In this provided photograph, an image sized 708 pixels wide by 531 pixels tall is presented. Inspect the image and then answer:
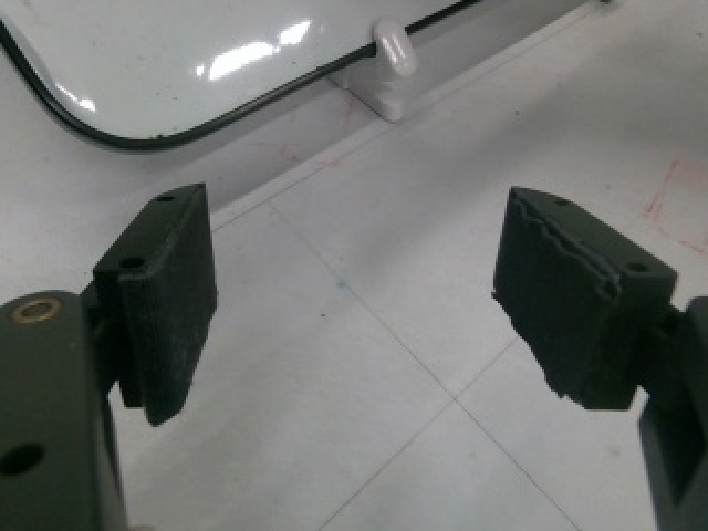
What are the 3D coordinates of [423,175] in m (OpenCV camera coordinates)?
(0.027, -0.035, 0.190)

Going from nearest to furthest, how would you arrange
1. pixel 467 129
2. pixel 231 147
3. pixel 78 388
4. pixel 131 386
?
pixel 78 388 < pixel 131 386 < pixel 231 147 < pixel 467 129

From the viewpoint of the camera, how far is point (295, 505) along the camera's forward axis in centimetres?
12.3

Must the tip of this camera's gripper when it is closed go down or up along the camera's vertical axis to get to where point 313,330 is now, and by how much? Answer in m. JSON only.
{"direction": "down", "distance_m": 0.025}

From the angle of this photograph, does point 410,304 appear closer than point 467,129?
Yes

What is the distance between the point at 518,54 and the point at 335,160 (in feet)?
0.396

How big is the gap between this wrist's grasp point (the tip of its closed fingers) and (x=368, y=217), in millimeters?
69

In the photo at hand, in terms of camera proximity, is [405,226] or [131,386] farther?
[405,226]

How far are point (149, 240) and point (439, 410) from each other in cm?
9.7

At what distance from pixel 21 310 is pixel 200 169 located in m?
0.114

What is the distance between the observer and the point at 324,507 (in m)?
0.123

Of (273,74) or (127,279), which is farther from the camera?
(273,74)

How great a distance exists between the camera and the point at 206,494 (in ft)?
0.396

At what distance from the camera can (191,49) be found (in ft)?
0.468

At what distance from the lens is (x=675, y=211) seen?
0.651 ft

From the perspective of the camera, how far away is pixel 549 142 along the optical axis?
210mm

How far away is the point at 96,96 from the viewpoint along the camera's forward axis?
0.425 feet

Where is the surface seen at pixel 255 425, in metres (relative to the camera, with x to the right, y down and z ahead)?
(-0.027, 0.044, 0.132)

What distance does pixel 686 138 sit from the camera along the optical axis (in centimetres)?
22.4

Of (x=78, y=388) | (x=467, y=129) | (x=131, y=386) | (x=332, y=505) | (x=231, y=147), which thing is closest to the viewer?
(x=78, y=388)

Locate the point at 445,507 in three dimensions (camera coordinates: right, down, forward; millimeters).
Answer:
(24, 64, 128)

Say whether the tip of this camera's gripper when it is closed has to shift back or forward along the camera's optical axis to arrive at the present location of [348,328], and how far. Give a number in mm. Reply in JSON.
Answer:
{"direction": "forward", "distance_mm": 43}

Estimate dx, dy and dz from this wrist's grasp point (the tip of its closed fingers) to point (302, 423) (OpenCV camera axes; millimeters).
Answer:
(-13, 49, 26)

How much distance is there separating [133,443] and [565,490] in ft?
0.387

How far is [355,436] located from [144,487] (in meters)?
0.056

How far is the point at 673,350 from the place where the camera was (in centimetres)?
7.5

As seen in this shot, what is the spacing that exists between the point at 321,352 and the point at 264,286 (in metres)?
0.029
